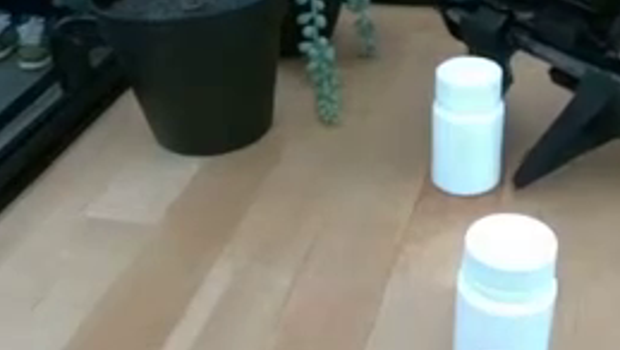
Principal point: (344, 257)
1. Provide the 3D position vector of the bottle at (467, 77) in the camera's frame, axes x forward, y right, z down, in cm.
40.7, 6.5, -9.4
